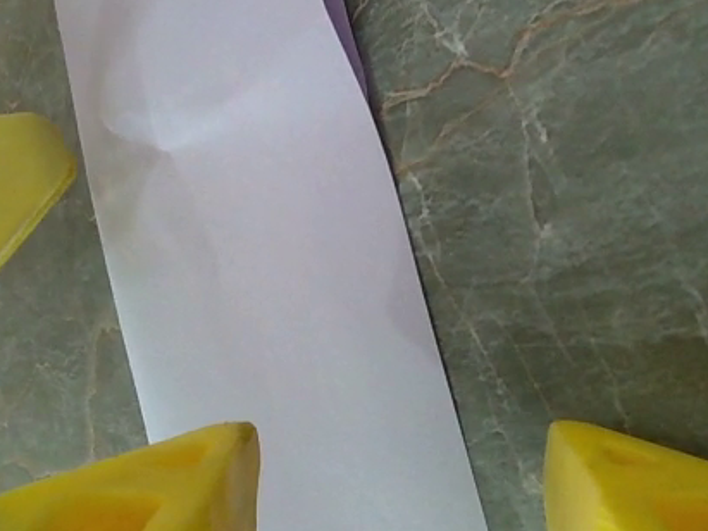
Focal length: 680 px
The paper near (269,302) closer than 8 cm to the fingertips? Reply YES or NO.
YES.
